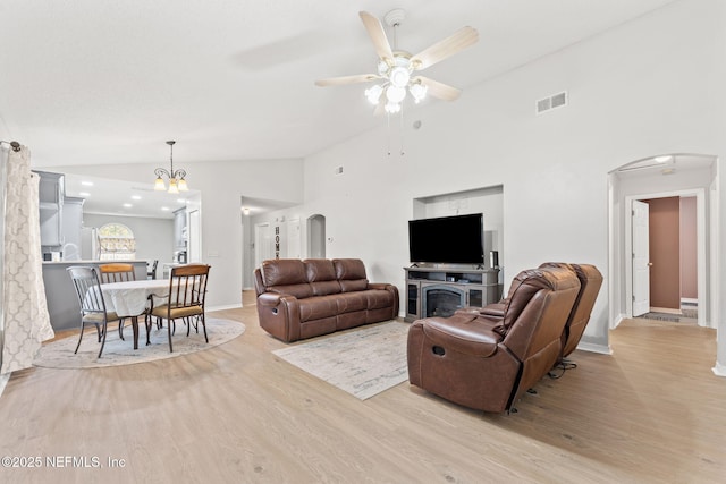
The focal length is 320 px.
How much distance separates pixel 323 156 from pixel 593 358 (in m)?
5.96

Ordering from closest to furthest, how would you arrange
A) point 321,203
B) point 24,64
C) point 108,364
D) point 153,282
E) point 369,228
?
point 24,64 → point 108,364 → point 153,282 → point 369,228 → point 321,203

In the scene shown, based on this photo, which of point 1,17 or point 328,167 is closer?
point 1,17

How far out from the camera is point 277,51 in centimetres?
315

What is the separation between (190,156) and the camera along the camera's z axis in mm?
5996

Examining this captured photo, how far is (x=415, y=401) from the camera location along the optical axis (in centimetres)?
246

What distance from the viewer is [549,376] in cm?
294

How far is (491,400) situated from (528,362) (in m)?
0.35

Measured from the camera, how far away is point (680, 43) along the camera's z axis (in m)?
3.13

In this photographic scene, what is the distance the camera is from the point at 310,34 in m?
3.01

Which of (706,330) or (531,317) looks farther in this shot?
(706,330)

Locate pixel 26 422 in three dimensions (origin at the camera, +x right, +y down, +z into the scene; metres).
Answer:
(-2.26, 1.21, 2.18)

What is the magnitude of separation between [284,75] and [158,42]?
4.24 feet

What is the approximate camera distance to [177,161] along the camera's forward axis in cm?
616

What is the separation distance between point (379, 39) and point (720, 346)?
4024 mm

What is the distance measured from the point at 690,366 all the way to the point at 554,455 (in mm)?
2436

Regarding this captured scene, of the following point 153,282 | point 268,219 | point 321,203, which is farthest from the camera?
point 268,219

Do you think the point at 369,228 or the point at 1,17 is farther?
the point at 369,228

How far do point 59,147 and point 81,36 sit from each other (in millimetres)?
3002

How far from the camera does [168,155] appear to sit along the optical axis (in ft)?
18.8

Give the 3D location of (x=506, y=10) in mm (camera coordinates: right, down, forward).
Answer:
(1374, -2215, 3094)

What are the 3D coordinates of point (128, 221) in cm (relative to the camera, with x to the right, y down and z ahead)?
(-794, -69, 1095)

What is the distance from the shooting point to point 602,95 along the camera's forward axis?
3580mm
